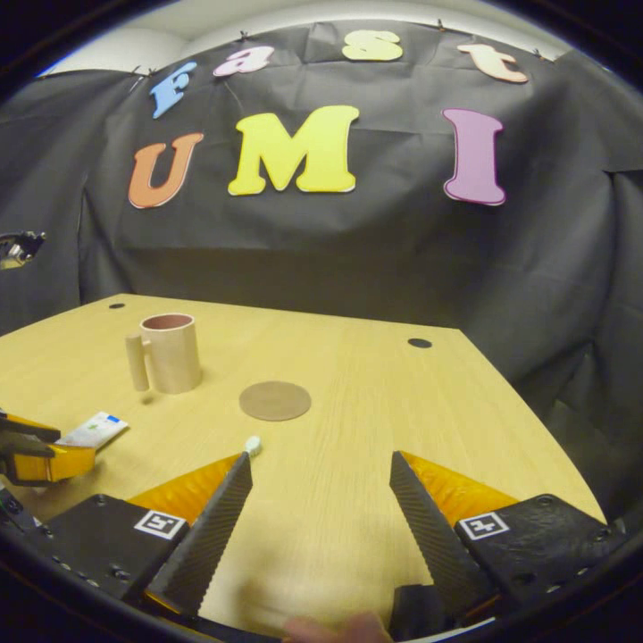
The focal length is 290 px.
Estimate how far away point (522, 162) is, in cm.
48.5
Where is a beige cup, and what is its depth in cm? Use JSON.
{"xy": [162, 346], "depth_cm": 31.4}
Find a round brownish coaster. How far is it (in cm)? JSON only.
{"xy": [273, 400], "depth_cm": 35.2}
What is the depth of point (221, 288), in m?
0.801
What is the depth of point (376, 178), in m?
0.620
